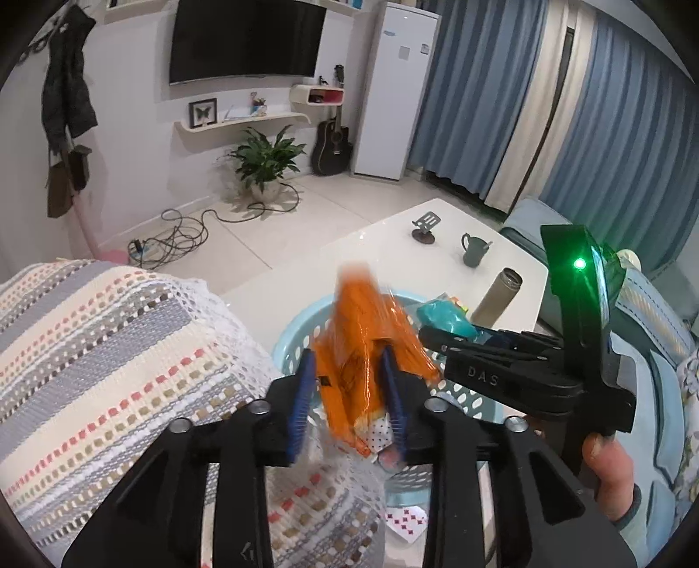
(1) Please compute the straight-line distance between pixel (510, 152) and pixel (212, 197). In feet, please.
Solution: around 7.9 feet
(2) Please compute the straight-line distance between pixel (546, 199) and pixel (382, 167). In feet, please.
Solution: around 5.0 feet
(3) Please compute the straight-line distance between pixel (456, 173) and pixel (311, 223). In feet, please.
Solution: around 5.0 feet
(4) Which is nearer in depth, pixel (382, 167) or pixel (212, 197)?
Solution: pixel (212, 197)
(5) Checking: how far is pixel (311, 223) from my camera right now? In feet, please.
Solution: around 5.5 feet
